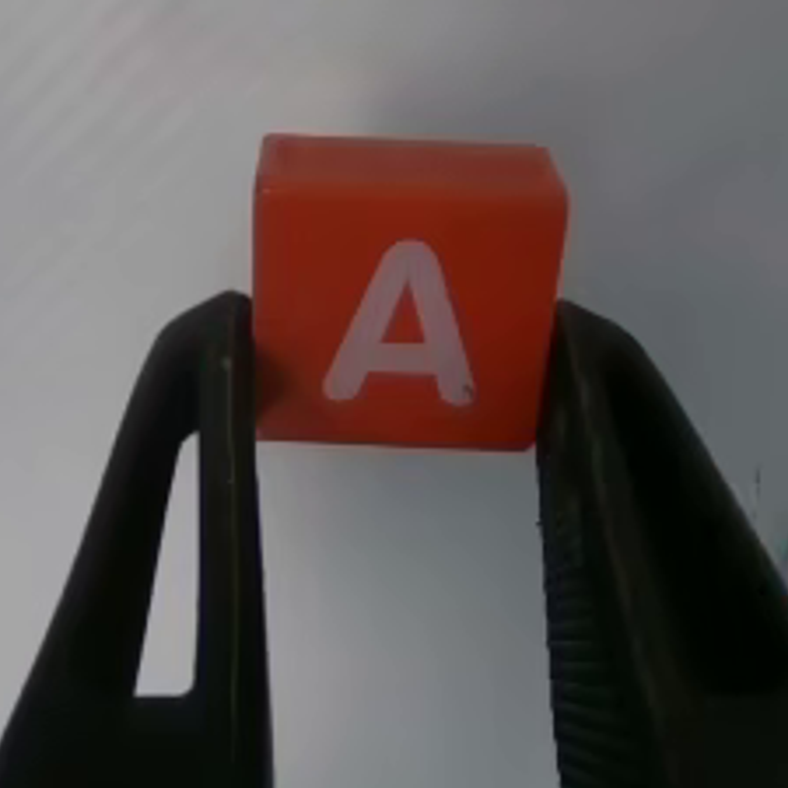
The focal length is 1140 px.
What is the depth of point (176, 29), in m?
0.166
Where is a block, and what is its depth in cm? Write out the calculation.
Position in the image: (408, 229)
Opposite edges: (253, 286), (554, 300)
Size in the image = √((554 - 253)² + (300 - 286)²) = 301 px
Actual size ≈ 3.0 cm
Depth = focal length × actual size / size in the image = 1140 × 3.0 / 301 = 11.4 cm
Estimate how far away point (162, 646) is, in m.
0.220
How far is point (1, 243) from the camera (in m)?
0.183
